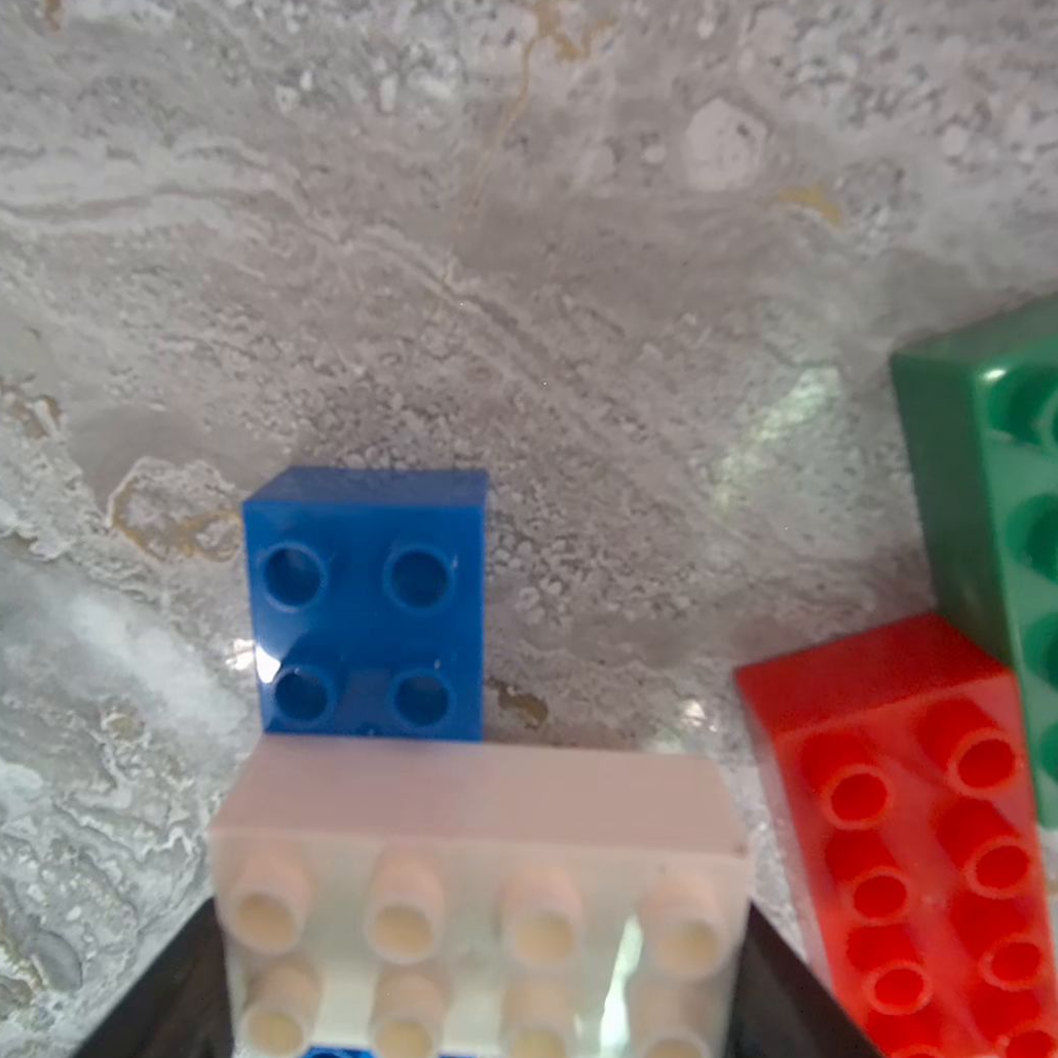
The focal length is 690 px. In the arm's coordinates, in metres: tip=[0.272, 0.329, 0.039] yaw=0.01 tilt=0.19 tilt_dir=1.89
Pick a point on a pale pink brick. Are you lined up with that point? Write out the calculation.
Pale pink brick: at (483, 824)
Where the gripper would land: (472, 937)
Error right in the image: about 0.001 m
Error up in the image: about 0.022 m
Image right, in the arm's axes = (cos(yaw), sin(yaw)) = (cos(0.01), sin(0.01)) = (1.000, 0.010)
Image up, in the arm's axes = (-sin(yaw), cos(yaw)) = (-0.010, 1.000)
Move = error right * image right + error up * image up = 0.001 * (1.000, 0.010) + 0.022 * (-0.010, 1.000) = (0.001, 0.022) m
Target = tip + move = (0.272, 0.329) + (0.001, 0.022) = (0.273, 0.351) m
Length of the move = sqrt(0.001^2 + 0.022^2) = 0.022 m
Lined up (within 0.02 m)? 0.022 >= 0.02, so no
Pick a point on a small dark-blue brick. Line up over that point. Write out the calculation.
Small dark-blue brick: at (367, 601)
Where the gripper would land: (472, 937)
Error right in the image: about -0.015 m
Error up in the image: about 0.042 m
Image right, in the arm's axes = (cos(yaw), sin(yaw)) = (cos(0.01), sin(0.01)) = (1.000, 0.010)
Image up, in the arm's axes = (-sin(yaw), cos(yaw)) = (-0.010, 1.000)
Move = error right * image right + error up * image up = -0.015 * (1.000, 0.010) + 0.042 * (-0.010, 1.000) = (-0.015, 0.042) m
Target = tip + move = (0.272, 0.329) + (-0.015, 0.042) = (0.257, 0.371) m
Length of the move = sqrt((-0.015)^2 + 0.042^2) = 0.045 m
Lined up to begin with (within 0.02 m)? 0.045 >= 0.02, so no
